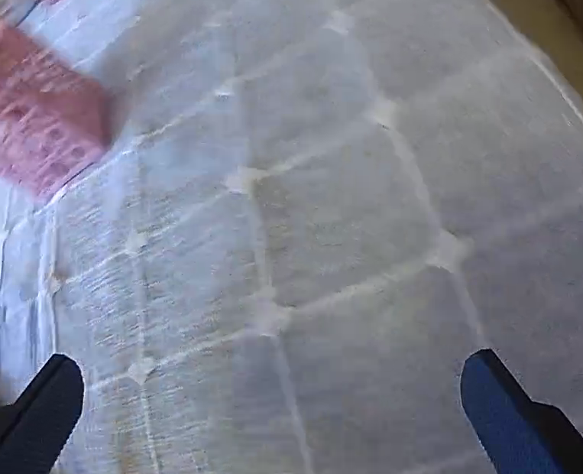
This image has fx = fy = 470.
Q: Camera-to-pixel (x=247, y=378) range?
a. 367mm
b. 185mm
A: b
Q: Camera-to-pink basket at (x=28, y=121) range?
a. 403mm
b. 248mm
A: b
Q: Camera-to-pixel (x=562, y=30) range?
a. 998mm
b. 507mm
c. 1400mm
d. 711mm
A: b
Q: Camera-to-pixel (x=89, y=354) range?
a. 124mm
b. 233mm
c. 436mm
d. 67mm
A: b
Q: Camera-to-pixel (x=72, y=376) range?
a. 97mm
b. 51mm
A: a
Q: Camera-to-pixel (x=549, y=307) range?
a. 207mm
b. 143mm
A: b
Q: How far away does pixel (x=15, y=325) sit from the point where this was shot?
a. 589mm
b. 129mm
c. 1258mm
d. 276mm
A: d
